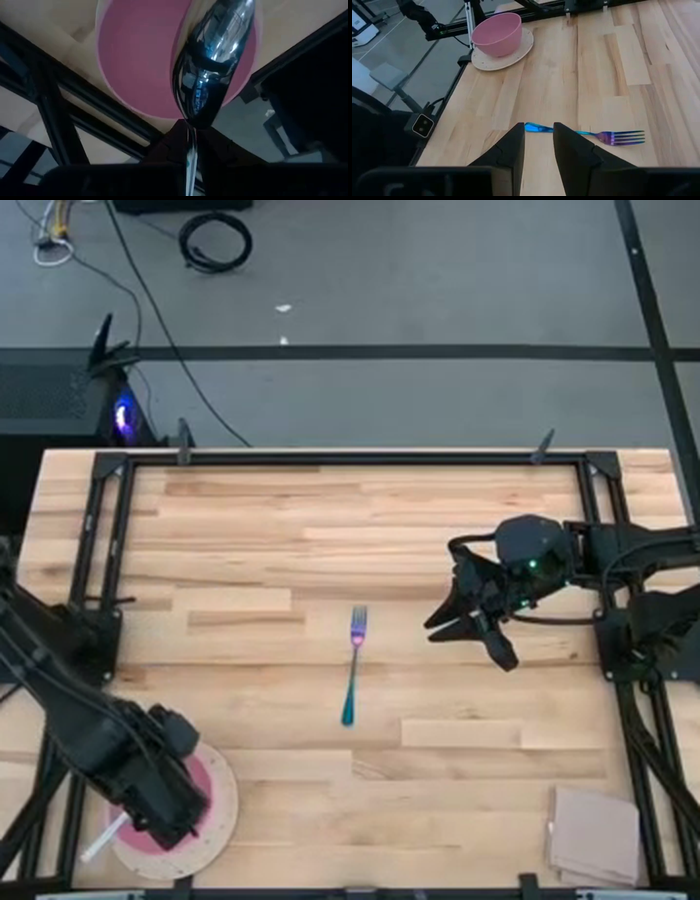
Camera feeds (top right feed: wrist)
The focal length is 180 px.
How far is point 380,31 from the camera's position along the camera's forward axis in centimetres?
394.7

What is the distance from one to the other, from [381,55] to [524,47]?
3649mm

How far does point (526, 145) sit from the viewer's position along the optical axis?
13.30 inches

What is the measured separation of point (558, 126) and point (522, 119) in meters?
0.279

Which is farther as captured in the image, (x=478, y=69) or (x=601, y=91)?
(x=478, y=69)

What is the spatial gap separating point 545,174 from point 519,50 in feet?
1.144

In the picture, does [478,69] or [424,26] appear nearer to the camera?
[478,69]

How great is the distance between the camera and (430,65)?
2378 mm

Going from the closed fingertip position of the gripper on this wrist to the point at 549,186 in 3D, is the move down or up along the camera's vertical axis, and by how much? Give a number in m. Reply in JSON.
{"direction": "down", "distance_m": 0.121}

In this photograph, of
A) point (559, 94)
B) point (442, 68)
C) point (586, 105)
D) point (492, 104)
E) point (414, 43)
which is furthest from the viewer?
point (414, 43)

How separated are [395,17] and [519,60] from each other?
525.8 centimetres

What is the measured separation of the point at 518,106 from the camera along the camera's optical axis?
1.308 ft

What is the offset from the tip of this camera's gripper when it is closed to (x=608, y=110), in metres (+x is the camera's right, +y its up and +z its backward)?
(0.149, -0.002, -0.224)

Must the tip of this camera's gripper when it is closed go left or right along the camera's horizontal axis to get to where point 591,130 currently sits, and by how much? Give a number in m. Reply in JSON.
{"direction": "right", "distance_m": 0.111}

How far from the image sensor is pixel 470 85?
49.4cm

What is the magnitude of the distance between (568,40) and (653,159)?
0.353 metres

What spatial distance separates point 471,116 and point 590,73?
29.6 centimetres

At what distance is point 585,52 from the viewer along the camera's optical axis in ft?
1.463

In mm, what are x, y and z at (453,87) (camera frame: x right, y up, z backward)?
(-208, 36, -511)

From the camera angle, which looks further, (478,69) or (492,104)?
(478,69)

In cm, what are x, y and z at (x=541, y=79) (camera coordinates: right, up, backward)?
(4.3, 5.0, -43.1)

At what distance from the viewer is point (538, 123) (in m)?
0.358

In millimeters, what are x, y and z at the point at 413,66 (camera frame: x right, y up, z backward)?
(-1603, 487, -2522)

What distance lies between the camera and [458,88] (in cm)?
50.2

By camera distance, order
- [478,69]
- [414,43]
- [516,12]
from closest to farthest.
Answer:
1. [478,69]
2. [516,12]
3. [414,43]

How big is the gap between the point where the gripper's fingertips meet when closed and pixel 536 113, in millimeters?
267

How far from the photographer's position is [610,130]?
30.9 centimetres
